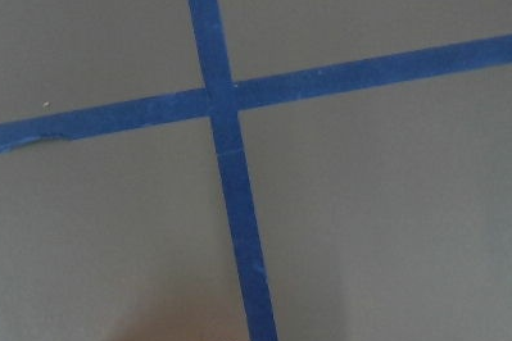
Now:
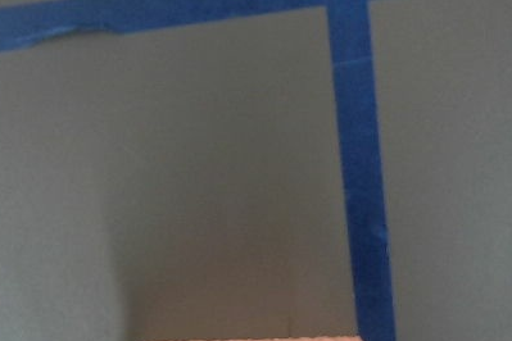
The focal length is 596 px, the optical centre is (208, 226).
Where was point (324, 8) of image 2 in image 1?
[208, 117]
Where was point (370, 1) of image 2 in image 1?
[239, 112]
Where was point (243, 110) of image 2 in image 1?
[157, 188]
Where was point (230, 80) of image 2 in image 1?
[147, 167]
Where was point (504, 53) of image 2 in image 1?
[334, 141]
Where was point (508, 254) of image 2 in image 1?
[353, 280]
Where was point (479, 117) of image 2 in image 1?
[321, 185]
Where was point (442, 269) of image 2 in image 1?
[306, 293]
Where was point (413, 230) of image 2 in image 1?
[283, 265]
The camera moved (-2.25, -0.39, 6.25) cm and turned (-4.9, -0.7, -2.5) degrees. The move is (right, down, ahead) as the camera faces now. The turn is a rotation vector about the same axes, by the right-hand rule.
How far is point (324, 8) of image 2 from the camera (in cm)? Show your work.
Match in image 1: (208, 117)
Lens distortion: small
Corrected for the turn = (208, 117) rotated by (4.9, 0.7, 2.5) degrees = (221, 64)
Parallax in x = 221 − 324 = -103 px
Pixels from centre = 221 − 208 = 13 px
Depth = (focal length × move right − pixels from centre × move ahead) ÷ parallax = (596 × (-2.25) − 13 × 6.25) ÷ (-103) = (-1341 − 81.25) ÷ (-103) = -1422.25 ÷ (-103) = 13.8 cm
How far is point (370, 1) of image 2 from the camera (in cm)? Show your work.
Match in image 1: (239, 112)
Lens distortion: small
Corrected for the turn = (239, 112) rotated by (4.9, 0.7, 2.5) degrees = (253, 60)
Parallax in x = 253 − 370 = -117 px
Pixels from centre = 253 − 208 = 45 px
Depth = (focal length × move right − pixels from centre × move ahead) ÷ parallax = (596 × (-2.25) − 45 × 6.25) ÷ (-117) = (-1341 − 281.25) ÷ (-117) = -1622.25 ÷ (-117) = 13.9 cm
